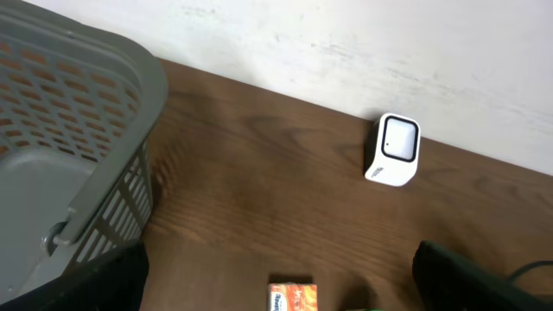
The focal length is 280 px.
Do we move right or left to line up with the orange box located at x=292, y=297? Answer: Right.
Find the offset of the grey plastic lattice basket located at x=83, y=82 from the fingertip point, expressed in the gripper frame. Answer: 20.4cm left, 1.3cm up and 22.3cm forward.
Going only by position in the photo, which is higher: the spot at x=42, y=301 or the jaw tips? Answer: The jaw tips.
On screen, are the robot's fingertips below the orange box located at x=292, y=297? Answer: No.
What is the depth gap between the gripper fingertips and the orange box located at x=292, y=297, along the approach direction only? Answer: 20.2cm.
